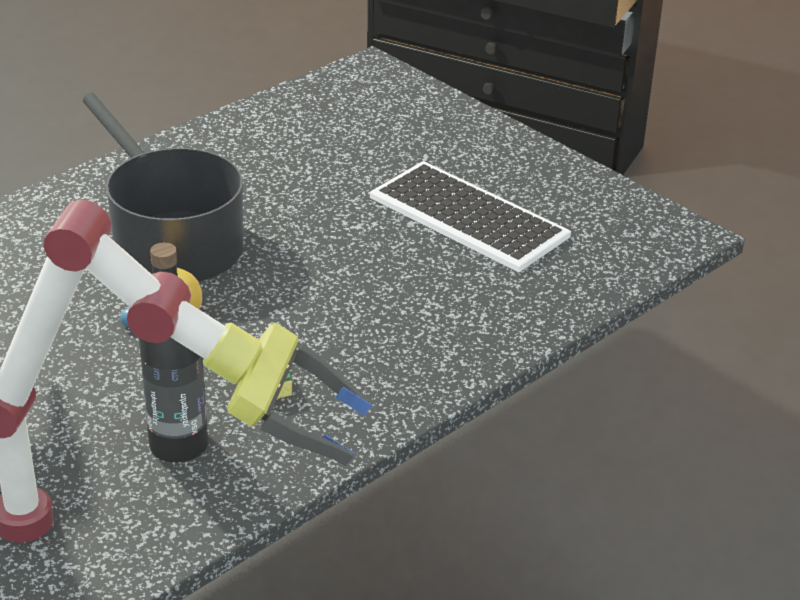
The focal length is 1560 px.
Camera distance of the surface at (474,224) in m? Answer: 2.40 m
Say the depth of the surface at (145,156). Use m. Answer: 2.36 m
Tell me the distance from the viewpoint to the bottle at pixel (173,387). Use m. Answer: 1.90 m
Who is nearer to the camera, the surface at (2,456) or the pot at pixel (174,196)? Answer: the surface at (2,456)
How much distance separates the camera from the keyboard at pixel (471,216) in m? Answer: 2.42 m
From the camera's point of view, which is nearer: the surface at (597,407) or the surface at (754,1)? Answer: the surface at (597,407)
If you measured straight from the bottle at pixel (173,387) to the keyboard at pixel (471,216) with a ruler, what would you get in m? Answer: 0.69 m
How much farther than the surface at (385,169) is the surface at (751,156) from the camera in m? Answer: 1.27 m
